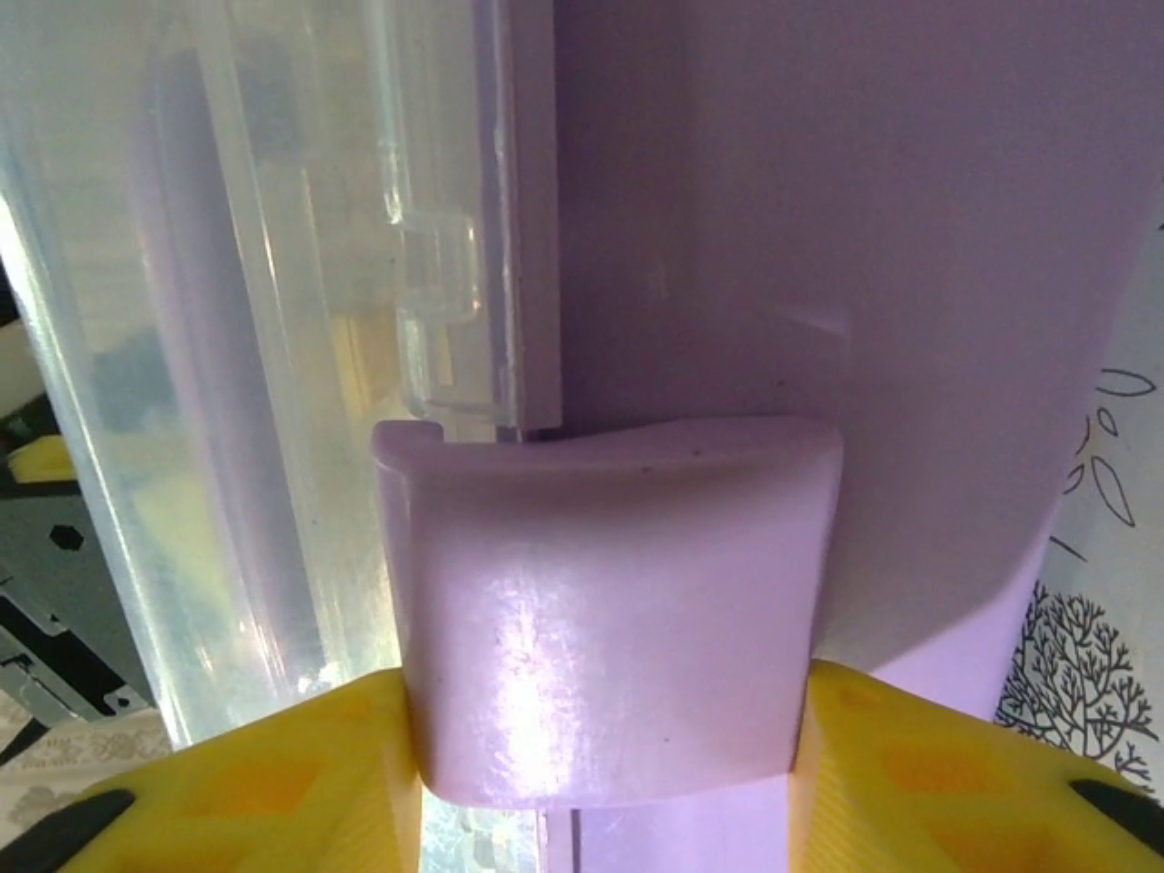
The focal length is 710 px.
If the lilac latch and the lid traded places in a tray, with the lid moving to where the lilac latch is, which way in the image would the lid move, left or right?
Right.
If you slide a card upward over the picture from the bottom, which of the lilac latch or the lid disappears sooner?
The lilac latch.
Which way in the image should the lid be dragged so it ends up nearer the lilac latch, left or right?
Right.
